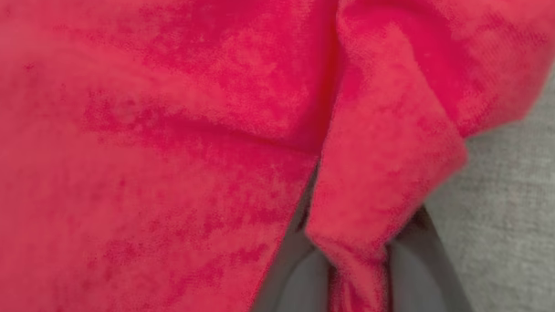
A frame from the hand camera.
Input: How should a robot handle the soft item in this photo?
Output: Hold it with a gentle but secure grip and move it slowly so that it doesn't slip or snag.
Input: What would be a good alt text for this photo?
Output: A close-up of dark gripper fingers pinching a fold of bright pinkish-red fabric over a grey surface.
Input: Which lies at the greater depth: the garment seen at (352,235) or the spot at pixel (283,122)?
Output: The spot at pixel (283,122)
Input: Judging from the image, how far is the garment seen at (352,235) from the spot at pixel (404,127), in centimetres?
Output: 2.0 centimeters
Input: Farther one, the spot at pixel (404,127) or the spot at pixel (96,200)?
Output: The spot at pixel (96,200)
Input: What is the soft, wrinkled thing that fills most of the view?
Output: It is a piece of pinkish-red fabric, possibly a towel or a garment.
